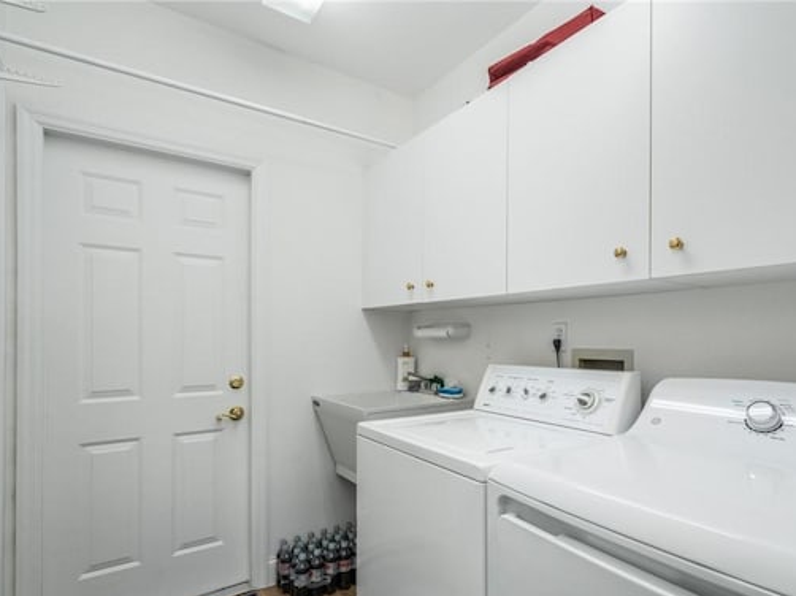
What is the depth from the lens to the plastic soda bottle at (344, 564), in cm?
235.7
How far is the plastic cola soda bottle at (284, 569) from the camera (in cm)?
233.0
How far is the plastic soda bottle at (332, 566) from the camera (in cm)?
232.2
